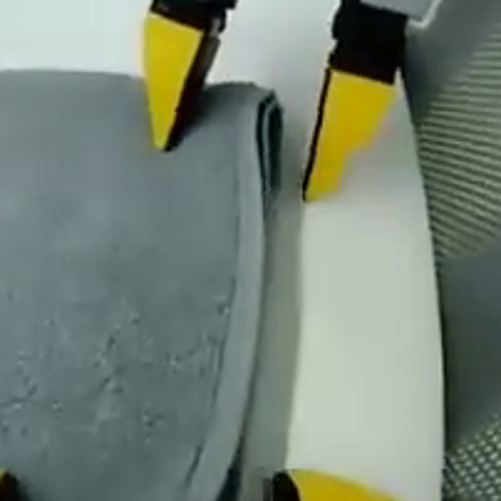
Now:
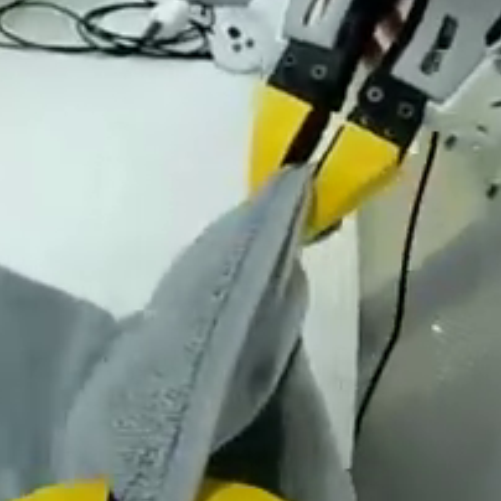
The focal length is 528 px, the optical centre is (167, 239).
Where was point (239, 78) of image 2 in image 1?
out of view
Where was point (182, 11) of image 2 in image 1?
out of view
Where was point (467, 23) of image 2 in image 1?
moved
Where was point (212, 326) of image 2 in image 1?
moved
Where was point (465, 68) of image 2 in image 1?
moved
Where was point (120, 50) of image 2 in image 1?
out of view
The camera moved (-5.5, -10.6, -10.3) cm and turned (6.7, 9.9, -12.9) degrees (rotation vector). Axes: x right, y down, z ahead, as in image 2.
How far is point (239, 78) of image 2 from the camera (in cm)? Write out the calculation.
In image 1: out of view, so can't triangulate
Depth ≈ 60.3 cm
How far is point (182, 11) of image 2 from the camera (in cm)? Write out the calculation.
In image 1: out of view, so can't triangulate
Depth ≈ 62.1 cm
